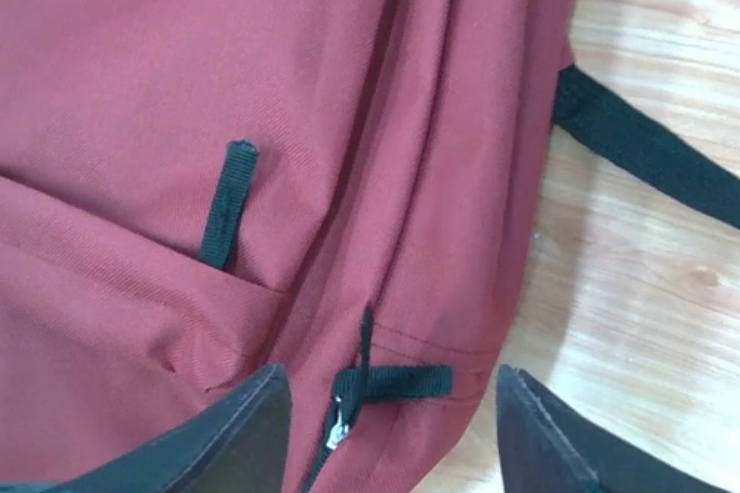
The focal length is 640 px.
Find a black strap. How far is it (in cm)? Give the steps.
Location: (243, 154)
Edge pixels: (212, 265), (245, 141)
Apparent span = √((245 - 212)² + (265 - 141)²) = 128 px
True span ≈ 4.4 cm
Depth = focal length × true span / apparent span = 640 × 4.4 / 128 = 22.0 cm
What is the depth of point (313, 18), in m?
0.21
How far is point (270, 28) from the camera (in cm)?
21.4
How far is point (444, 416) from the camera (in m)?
0.21
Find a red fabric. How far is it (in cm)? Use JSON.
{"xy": [77, 70], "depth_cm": 24.2}
